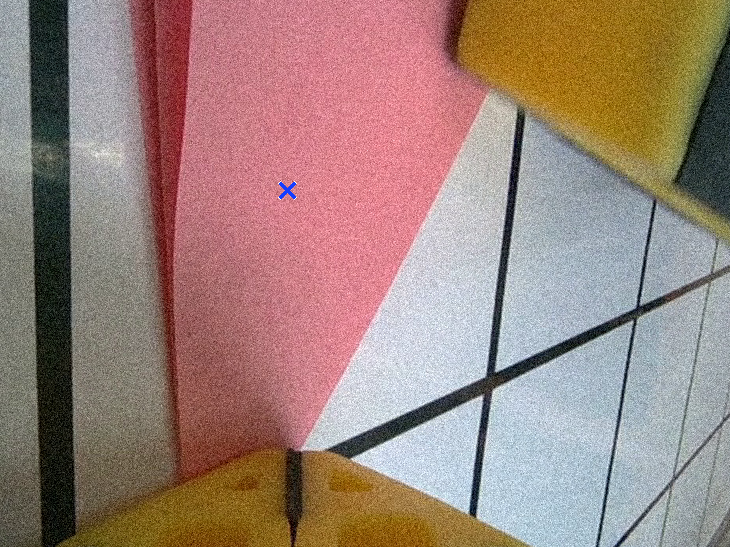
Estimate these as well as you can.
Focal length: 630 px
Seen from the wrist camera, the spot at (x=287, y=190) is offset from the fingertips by 0.1 cm left.
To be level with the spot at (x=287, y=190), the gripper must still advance 1.3 cm.
